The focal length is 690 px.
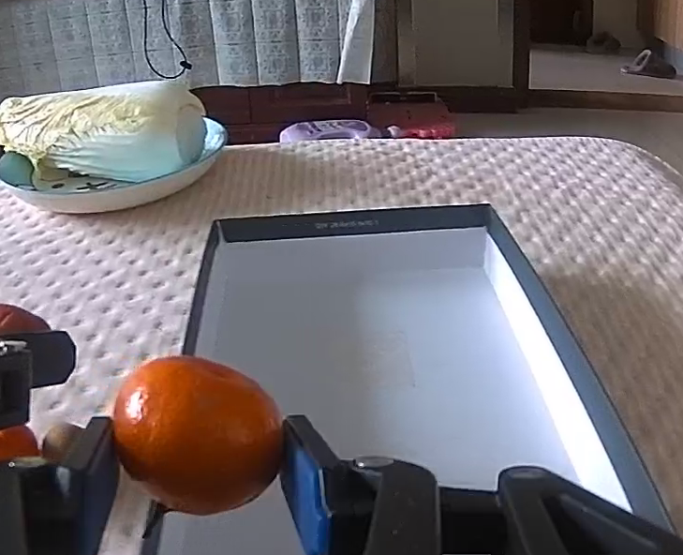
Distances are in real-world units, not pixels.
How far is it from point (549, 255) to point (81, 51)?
1.681 m

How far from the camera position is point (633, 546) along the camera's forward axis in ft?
0.245

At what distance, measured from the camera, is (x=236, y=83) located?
183.6cm

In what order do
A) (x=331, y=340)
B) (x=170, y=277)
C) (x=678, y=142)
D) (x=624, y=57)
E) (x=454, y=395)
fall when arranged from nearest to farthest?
1. (x=454, y=395)
2. (x=331, y=340)
3. (x=170, y=277)
4. (x=678, y=142)
5. (x=624, y=57)

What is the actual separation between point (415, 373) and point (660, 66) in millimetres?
3059

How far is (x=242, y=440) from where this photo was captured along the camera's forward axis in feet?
0.413

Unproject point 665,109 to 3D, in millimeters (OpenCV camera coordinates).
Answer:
(1283, -623, 2436)

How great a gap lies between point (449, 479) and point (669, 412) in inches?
4.90

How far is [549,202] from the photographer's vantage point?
527 millimetres

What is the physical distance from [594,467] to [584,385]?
35 mm

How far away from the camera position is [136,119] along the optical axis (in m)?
0.521

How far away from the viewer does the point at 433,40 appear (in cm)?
216.4

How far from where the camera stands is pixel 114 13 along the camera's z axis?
1.721 m

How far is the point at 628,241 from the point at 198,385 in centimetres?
42.0

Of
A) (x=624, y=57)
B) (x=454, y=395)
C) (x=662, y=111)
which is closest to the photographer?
(x=454, y=395)

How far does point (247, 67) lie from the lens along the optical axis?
1.813 metres

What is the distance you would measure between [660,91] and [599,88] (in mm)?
295

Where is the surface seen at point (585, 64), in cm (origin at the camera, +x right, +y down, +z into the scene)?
(113.6, -93.4, 291.7)

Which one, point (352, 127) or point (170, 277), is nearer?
point (170, 277)

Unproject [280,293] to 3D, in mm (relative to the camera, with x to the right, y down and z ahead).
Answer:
(-36, 10, 410)

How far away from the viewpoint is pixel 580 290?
0.418 meters

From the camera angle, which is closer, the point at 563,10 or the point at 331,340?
the point at 331,340

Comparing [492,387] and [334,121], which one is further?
[334,121]
